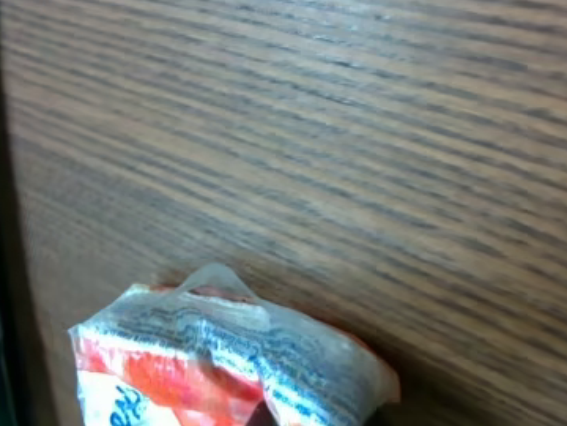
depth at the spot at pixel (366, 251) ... 9.3 centimetres.
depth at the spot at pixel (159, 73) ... 11.2 centimetres.
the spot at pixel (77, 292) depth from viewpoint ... 14.7 centimetres.
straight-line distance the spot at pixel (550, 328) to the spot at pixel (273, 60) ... 6.6 centimetres.
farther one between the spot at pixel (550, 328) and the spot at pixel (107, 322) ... The spot at pixel (107, 322).
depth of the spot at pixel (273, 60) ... 9.6 centimetres.
